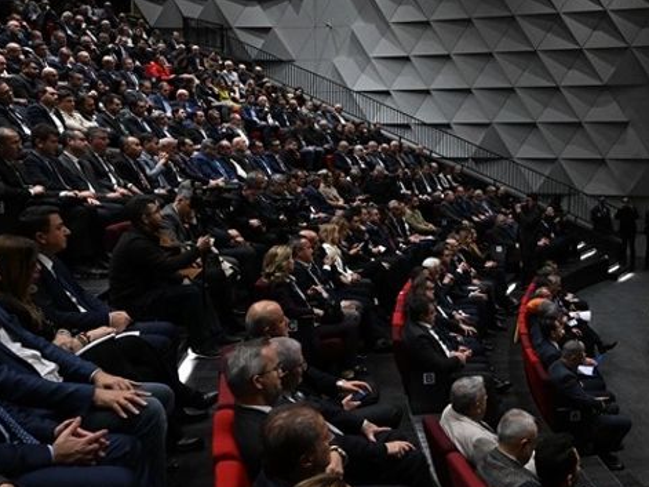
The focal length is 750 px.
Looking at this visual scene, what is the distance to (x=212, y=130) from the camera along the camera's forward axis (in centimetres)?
1173

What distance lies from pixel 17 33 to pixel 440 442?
10.5m

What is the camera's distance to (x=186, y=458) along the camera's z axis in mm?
4107

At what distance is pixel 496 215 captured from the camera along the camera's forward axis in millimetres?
13177

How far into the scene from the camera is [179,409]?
14.3ft

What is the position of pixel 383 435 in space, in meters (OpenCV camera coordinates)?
(0.32, 0.94, 3.83)

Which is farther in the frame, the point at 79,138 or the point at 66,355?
the point at 79,138

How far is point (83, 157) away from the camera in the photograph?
724 centimetres

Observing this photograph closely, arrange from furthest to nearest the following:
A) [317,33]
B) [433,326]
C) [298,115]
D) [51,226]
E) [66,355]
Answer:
[317,33] > [298,115] > [433,326] > [51,226] > [66,355]

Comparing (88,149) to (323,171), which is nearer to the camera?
(88,149)

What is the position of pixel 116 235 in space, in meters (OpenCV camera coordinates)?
(-1.50, -0.08, 6.39)

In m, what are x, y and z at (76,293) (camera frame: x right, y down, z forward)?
(-1.23, 0.25, 4.47)

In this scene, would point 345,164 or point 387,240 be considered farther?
point 345,164

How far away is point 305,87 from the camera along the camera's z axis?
1836 centimetres

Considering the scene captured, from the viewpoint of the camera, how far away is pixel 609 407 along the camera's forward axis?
17.5 feet

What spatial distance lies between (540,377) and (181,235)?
287 centimetres

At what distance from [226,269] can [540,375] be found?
2.64 metres

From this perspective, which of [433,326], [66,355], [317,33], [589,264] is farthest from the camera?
[317,33]

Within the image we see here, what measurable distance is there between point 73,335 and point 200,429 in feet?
2.75

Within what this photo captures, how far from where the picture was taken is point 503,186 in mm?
16603

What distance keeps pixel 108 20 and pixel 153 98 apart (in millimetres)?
4295

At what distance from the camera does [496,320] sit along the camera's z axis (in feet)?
29.4

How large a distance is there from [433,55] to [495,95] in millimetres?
1711
